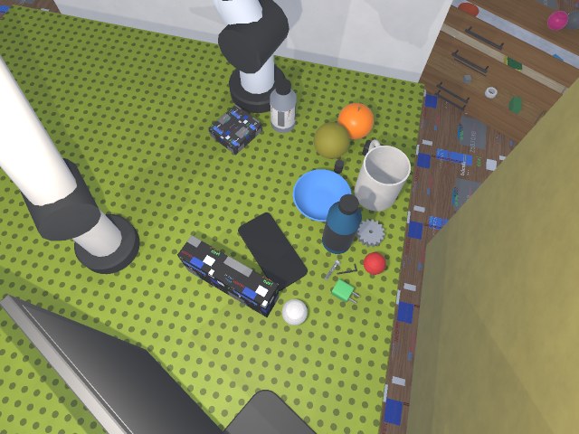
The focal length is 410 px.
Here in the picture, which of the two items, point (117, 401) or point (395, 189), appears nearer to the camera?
point (117, 401)

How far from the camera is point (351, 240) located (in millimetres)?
709

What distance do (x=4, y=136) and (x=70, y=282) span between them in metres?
0.377

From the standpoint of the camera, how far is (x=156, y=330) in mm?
688

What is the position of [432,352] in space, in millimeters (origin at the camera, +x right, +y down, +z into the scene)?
(469, 442, 1327)

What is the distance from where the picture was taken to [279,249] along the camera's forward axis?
744 mm

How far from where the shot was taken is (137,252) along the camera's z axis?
738mm

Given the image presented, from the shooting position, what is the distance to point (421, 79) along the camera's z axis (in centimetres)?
201.2

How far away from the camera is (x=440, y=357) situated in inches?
49.24

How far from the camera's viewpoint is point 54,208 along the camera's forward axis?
20.66 inches

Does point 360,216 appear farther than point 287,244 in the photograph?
No

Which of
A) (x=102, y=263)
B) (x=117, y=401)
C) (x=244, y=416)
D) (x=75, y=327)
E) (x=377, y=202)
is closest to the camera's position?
(x=117, y=401)

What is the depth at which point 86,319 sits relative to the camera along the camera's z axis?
693 mm

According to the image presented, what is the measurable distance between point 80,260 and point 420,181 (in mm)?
1497

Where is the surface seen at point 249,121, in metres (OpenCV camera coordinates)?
(-0.083, -0.198, 0.840)

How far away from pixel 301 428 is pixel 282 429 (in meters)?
0.029

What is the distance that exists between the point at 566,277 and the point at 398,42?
651 mm
